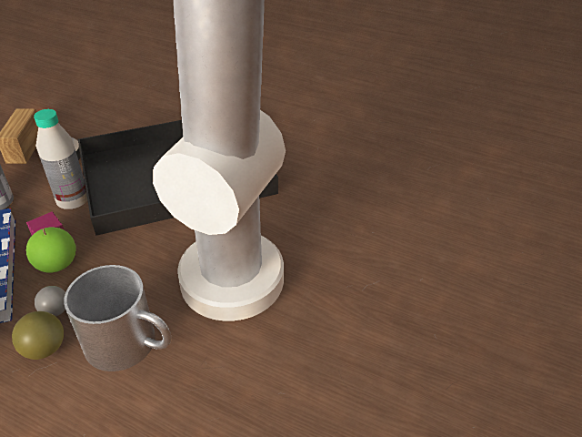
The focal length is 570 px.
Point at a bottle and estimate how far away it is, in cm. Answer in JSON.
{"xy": [59, 161], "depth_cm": 83.3}
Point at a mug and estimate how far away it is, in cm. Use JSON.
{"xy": [118, 333], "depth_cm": 63.5}
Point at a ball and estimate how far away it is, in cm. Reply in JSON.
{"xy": [37, 335], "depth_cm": 65.4}
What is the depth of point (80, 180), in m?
0.878
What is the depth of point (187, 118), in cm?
57.5
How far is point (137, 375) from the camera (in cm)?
67.2
